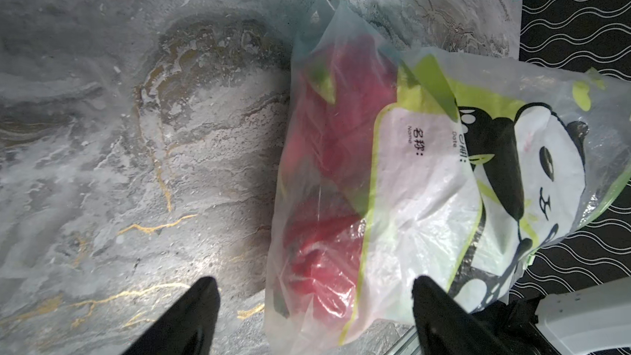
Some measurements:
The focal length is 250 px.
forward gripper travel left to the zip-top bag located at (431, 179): 6.0 centimeters
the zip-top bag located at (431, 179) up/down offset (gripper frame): up by 0.9 centimeters
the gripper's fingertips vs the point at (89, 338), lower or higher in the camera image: higher
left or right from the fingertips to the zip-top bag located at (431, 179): right
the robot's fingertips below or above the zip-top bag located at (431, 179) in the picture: below
